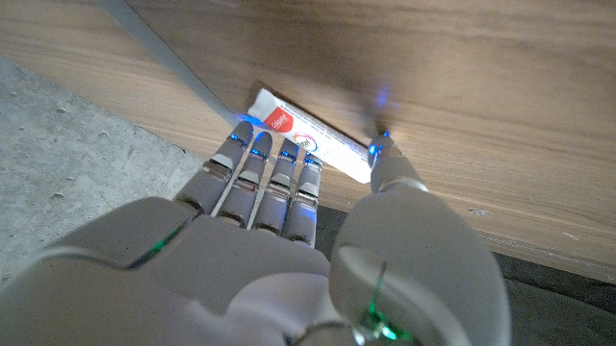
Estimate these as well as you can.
depth from camera for the white tube at pixel <313, 145>
Tell me briefly. -> The depth is 5.6 in.
What's the depth to pixel <166, 163>? Tell me briefly. -> Approximately 16.1 in.
Which of pixel <403, 44> and pixel <326, 111> is at the front, depth-wise? Tell me briefly. -> The closer one is pixel <403, 44>.
How far away does pixel <510, 259> sit from the point where this was shot? Tell me briefly. -> 27.6 in, roughly.
i need the depth for pixel <523, 157>
Tell me briefly. -> Depth: 4.8 in.
